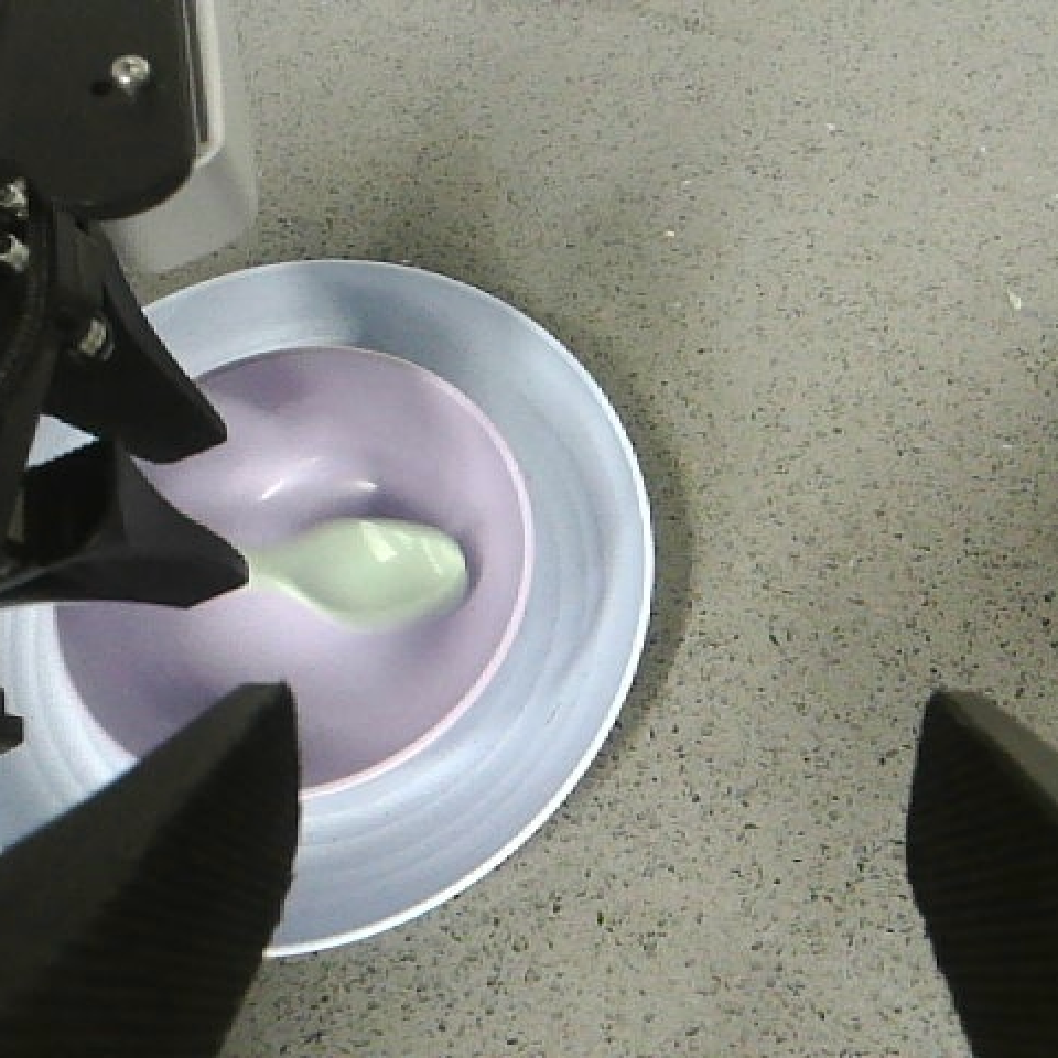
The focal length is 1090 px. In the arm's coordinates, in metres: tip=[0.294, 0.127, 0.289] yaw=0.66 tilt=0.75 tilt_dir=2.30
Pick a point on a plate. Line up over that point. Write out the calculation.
Plate: pixel (402, 838)
Spot straight below the gripper: (648, 861)
Gap right in the picture ≈ -0.070 m
Gap up in the picture ≈ 0.005 m
Picture right, in the arm's axes = (cos(yaw), sin(yaw)) = (cos(0.66), sin(0.66)) = (0.790, 0.613)
Picture up, in the arm's axes = (-sin(yaw), cos(yaw)) = (-0.613, 0.790)
Move = gap right · picture right + gap up · picture up = -0.070 · (0.790, 0.613) + 0.005 · (-0.613, 0.790) = (-0.058, -0.039) m
New position = tip + move = (0.294, 0.127) + (-0.058, -0.039) = (0.236, 0.088) m
Distance to move = √((-0.058)² + (-0.039)²) = 0.070 m
Already lined up (within 0.02 m)? 0.070 ≥ 0.02, so no
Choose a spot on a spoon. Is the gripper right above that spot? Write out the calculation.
Spoon: pixel (378, 574)
Spot straight below the gripper: (648, 861)
Gap right in the picture ≈ -0.082 m
Gap up in the picture ≈ 0.082 m
Picture right, in the arm's axes = (cos(yaw), sin(yaw)) = (cos(0.66), sin(0.66)) = (0.790, 0.613)
Picture up, in the arm's axes = (-sin(yaw), cos(yaw)) = (-0.613, 0.790)
Move = gap right · picture right + gap up · picture up = -0.082 · (0.790, 0.613) + 0.082 · (-0.613, 0.790) = (-0.115, 0.015) m
New position = tip + move = (0.294, 0.127) + (-0.115, 0.015) = (0.179, 0.142) m
Distance to move = √((-0.115)² + 0.015²) = 0.116 m
Lined up (within 0.02 m)? 0.116 ≥ 0.02, so no
